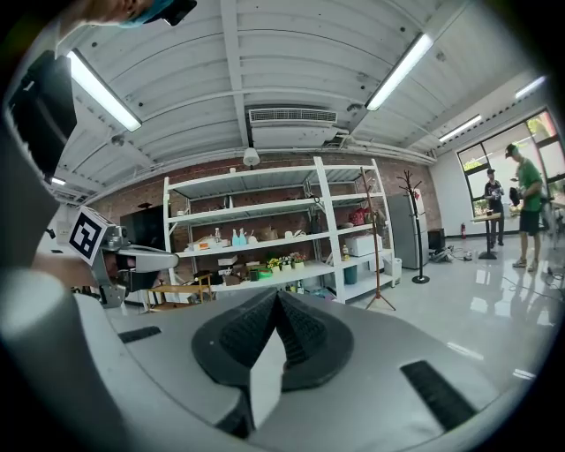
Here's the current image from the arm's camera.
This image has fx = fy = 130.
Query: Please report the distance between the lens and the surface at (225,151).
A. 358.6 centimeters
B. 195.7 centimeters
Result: B
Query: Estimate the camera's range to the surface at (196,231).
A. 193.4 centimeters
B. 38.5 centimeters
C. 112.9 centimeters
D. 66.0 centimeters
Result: A
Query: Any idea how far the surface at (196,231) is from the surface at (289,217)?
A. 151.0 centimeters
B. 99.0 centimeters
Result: A
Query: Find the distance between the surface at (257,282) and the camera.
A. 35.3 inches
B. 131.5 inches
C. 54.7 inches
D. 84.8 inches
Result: C
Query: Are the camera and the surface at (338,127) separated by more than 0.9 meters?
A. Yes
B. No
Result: A
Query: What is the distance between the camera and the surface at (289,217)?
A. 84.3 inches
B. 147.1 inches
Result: A
